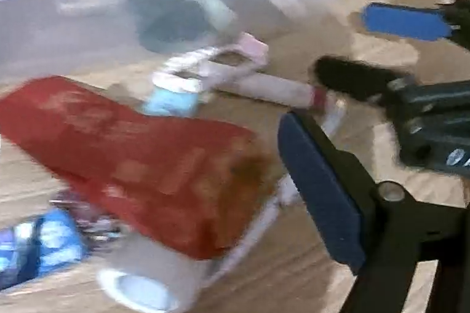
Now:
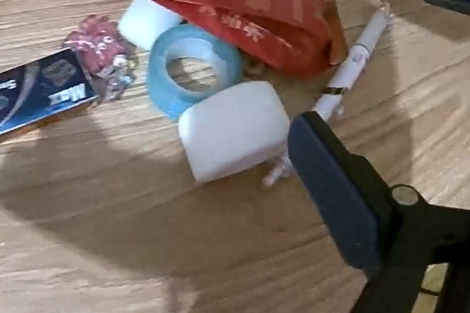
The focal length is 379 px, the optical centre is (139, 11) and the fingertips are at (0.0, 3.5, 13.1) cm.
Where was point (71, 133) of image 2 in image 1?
[68, 285]
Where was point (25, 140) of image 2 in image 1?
[26, 292]
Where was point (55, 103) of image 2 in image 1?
[50, 264]
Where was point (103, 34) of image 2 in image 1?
[86, 195]
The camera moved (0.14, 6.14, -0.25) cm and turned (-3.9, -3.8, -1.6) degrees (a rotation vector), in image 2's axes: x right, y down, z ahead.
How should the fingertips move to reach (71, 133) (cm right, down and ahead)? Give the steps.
Match in image 1: (68, 285)
Lens distortion: too large to triangulate
Estimated depth ≈ 14.5 cm
Right of the camera ≈ -2.7 cm
Down from the camera ≈ 4.9 cm
Offset = (right, down, depth) − fingertips = (-2.7, 4.9, 14.5) − (0.0, 3.5, 13.1) = (-2.7, 1.4, 1.4) cm
Between the fingers? maybe
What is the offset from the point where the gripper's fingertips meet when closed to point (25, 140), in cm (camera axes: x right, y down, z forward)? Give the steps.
Match in image 1: (26, 292)
Lens distortion: too large to triangulate
Estimated depth ≈ 14.0 cm
Right of the camera ≈ -4.5 cm
Down from the camera ≈ 5.1 cm
Offset = (right, down, depth) − fingertips = (-4.5, 5.1, 14.0) − (0.0, 3.5, 13.1) = (-4.5, 1.6, 0.9) cm
Between the fingers? no
